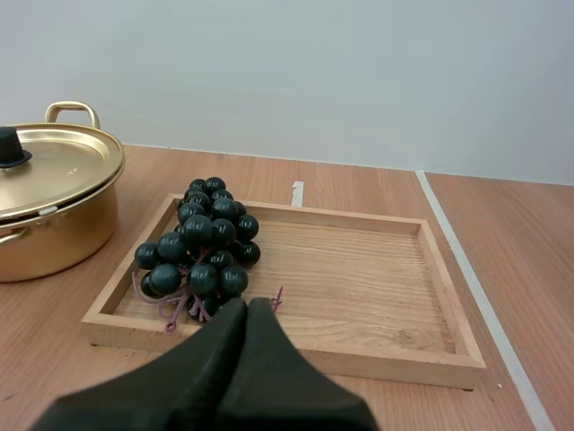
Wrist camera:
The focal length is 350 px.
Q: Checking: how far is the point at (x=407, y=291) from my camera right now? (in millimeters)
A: Somewhere near 286 millimetres.
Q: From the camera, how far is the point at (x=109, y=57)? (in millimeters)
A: Around 422 millimetres.
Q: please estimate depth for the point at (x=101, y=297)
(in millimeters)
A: The point at (x=101, y=297) sits about 240 millimetres away.
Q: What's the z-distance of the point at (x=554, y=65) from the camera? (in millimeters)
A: It's roughly 393 millimetres from the lens.
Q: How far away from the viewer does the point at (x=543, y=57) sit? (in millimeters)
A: Around 388 millimetres.
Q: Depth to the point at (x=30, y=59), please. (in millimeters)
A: Looks like 430 millimetres.
